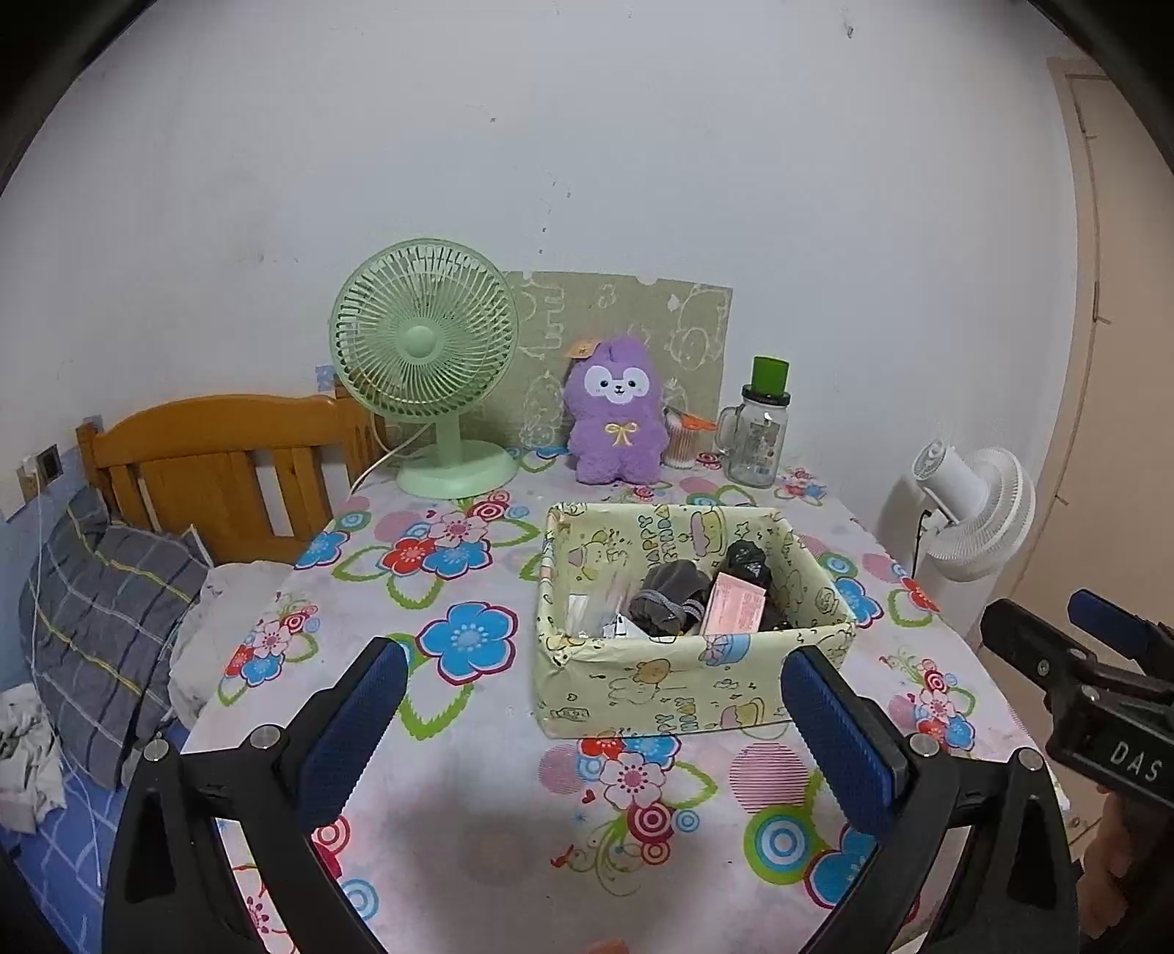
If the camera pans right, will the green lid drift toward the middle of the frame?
Yes
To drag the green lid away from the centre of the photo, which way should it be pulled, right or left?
Right
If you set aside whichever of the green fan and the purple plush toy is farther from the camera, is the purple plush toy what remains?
No
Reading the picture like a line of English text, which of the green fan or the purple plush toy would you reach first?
The green fan
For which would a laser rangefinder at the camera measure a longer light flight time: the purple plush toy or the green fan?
The purple plush toy
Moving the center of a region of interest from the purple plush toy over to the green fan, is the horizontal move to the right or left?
Left
